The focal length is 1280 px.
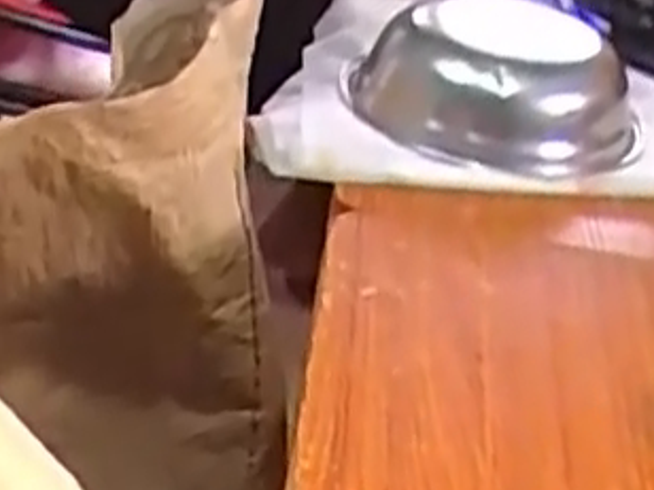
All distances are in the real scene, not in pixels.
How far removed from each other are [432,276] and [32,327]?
10.94 inches

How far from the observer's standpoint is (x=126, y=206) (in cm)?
71.7

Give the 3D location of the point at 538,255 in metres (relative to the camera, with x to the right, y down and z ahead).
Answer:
(0.120, 0.007, 0.749)

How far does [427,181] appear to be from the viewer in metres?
0.806

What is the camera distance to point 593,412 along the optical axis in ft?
2.022

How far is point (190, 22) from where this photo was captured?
848 millimetres

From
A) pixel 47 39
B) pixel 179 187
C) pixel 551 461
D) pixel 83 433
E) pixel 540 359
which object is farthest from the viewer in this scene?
pixel 47 39

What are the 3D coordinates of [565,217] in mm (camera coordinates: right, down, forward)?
(144, -16, 798)

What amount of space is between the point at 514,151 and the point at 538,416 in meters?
0.265

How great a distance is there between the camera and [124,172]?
699mm

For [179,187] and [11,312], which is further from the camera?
[11,312]

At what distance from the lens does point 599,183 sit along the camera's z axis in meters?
0.827

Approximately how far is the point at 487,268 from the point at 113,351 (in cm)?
25.9

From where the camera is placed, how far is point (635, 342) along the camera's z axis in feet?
2.194

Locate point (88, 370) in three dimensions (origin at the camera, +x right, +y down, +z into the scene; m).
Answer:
(-0.160, 0.084, 0.847)

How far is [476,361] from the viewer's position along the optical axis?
649 millimetres

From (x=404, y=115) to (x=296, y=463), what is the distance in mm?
361

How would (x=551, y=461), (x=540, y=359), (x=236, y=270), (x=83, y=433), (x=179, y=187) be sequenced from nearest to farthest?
1. (x=551, y=461)
2. (x=540, y=359)
3. (x=179, y=187)
4. (x=236, y=270)
5. (x=83, y=433)

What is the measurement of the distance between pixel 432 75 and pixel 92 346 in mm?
279

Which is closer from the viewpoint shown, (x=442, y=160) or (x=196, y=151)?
(x=196, y=151)

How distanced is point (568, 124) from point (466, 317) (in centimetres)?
21.3

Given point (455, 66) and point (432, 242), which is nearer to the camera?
point (432, 242)

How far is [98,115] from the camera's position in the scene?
649 mm
